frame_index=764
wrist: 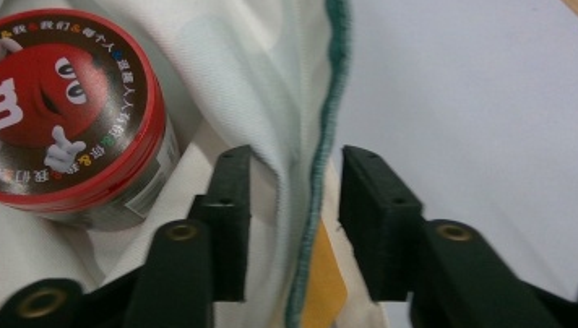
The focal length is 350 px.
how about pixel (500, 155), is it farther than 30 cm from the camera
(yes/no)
no
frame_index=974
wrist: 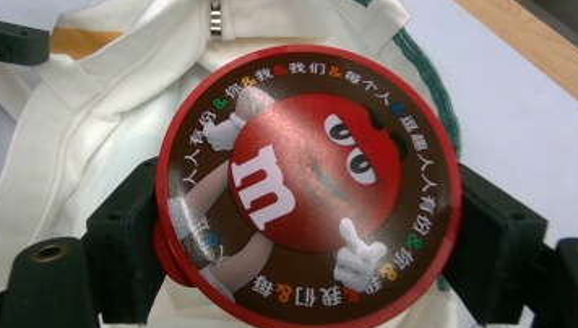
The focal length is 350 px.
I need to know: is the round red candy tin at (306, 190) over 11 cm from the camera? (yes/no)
no
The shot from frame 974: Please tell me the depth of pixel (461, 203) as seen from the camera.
about 7.6 cm
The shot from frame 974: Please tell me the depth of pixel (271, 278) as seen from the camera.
about 6.8 cm
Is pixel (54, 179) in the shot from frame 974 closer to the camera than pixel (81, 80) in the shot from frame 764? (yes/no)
no
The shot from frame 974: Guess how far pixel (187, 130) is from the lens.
about 7.3 cm
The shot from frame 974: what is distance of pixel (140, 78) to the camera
about 24.0 cm
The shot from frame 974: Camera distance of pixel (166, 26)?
about 22.5 cm
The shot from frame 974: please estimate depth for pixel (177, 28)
about 23.3 cm
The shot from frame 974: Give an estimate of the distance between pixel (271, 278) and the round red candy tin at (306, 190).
about 1.8 cm
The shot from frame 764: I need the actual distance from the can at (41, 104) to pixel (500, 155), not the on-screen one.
about 22.2 cm
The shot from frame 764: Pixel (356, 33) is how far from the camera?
about 21.6 cm
